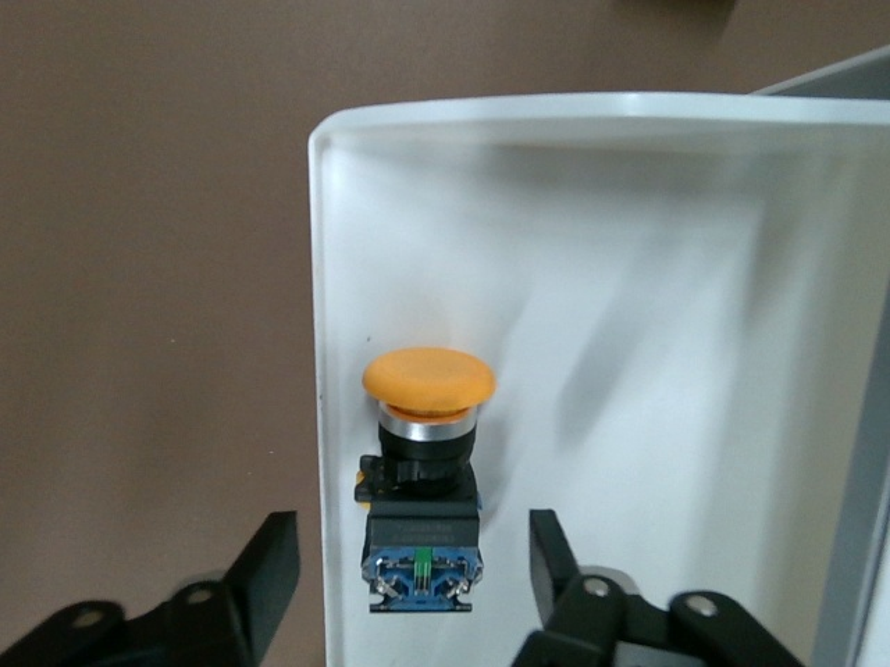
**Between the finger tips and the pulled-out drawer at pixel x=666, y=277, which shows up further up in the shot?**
the pulled-out drawer at pixel x=666, y=277

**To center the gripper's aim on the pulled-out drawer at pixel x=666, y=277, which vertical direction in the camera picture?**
up

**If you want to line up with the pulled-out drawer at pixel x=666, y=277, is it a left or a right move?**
right

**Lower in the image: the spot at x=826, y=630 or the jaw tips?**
the spot at x=826, y=630

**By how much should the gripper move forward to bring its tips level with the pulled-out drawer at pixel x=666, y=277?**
about 43 mm

